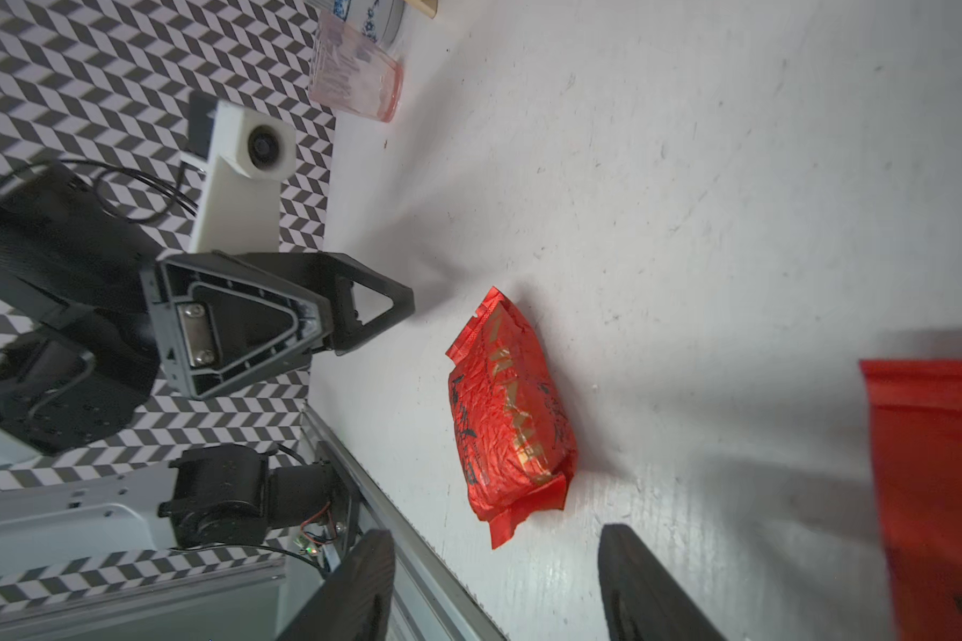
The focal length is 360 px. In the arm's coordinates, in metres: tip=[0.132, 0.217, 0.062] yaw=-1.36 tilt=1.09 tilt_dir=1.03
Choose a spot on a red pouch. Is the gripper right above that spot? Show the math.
Red pouch: at (512, 429)
Going straight down, the gripper lands at: (470, 537)
Error right in the image ≈ -0.011 m (measured in the arm's xy plane; from this camera angle, the point appears right of the landing spot)
Error up in the image ≈ 0.025 m
Image right, in the arm's axes = (cos(yaw), sin(yaw)) = (cos(-1.36), sin(-1.36)) = (0.209, -0.978)
Image up, in the arm's axes = (-sin(yaw), cos(yaw)) = (0.978, 0.209)
Move = error right * image right + error up * image up = -0.011 * (0.209, -0.978) + 0.025 * (0.978, 0.209) = (0.022, 0.016) m
Goal = tip + move = (0.132, 0.217) + (0.022, 0.016) = (0.154, 0.233) m
Distance to move = sqrt(0.022^2 + 0.016^2) = 0.027 m
Lined up (within 0.02 m)? 0.027 >= 0.02, so no
